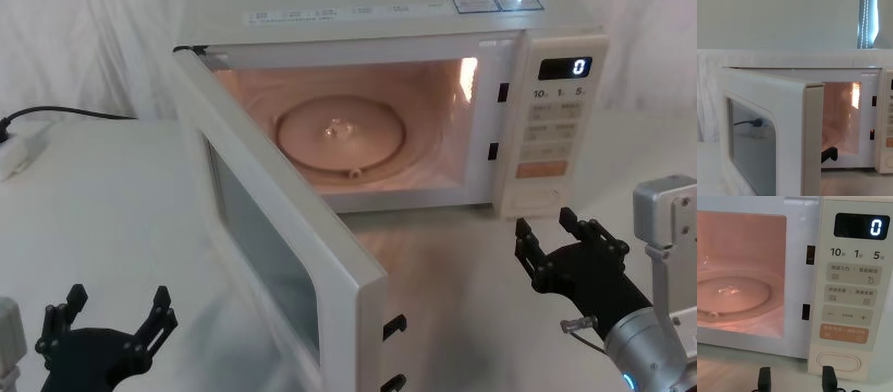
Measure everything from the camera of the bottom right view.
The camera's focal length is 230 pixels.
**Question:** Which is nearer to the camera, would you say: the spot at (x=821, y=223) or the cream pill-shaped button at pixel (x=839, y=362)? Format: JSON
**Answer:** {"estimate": "spot at (x=821, y=223)"}

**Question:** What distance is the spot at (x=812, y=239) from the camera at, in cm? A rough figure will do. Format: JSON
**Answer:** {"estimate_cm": 28}

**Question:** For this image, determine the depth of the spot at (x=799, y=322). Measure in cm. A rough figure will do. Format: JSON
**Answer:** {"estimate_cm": 33}

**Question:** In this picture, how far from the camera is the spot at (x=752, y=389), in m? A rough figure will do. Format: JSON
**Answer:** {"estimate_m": 0.34}

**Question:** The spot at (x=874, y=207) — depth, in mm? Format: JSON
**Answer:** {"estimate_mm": 251}

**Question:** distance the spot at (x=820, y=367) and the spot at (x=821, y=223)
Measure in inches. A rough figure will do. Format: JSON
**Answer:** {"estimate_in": 8}

